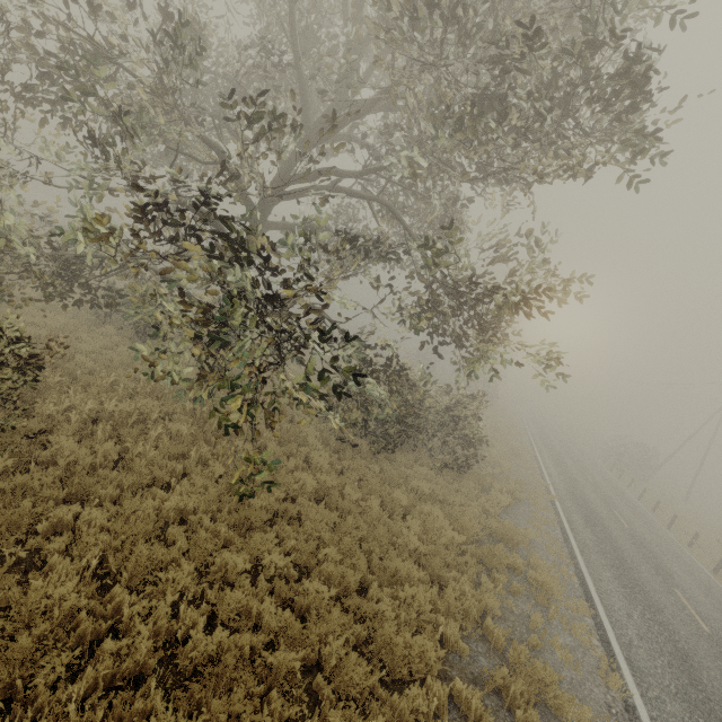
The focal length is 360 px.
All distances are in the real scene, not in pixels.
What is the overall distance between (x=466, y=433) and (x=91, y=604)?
12372 millimetres

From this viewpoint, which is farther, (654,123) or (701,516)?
(701,516)

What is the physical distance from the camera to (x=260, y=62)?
452 inches

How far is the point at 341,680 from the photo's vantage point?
203 inches

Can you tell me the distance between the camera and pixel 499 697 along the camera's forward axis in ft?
19.7

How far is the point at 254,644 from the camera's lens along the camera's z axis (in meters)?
5.11

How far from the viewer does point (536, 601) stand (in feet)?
29.7

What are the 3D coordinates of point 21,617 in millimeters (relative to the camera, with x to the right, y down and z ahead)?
(-3929, 2974, 4184)

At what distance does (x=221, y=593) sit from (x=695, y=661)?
11.8m

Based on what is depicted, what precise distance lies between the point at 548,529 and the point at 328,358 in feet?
57.7

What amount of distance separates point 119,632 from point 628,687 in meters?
9.52

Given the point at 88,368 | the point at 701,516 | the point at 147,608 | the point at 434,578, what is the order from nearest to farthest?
1. the point at 147,608
2. the point at 434,578
3. the point at 88,368
4. the point at 701,516

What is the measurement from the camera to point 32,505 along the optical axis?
5.68 metres

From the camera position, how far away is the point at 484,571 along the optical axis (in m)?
9.37

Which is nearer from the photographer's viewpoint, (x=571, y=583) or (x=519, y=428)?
(x=571, y=583)

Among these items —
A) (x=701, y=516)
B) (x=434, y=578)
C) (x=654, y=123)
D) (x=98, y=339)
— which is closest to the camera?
(x=654, y=123)

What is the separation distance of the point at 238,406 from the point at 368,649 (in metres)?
4.67

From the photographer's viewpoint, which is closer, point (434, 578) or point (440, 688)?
point (440, 688)

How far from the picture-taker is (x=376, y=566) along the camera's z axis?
782cm

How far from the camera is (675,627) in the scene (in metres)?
10.2

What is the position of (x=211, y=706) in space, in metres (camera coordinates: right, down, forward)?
(-1.71, 3.96, 4.14)

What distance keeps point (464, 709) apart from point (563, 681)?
2807mm
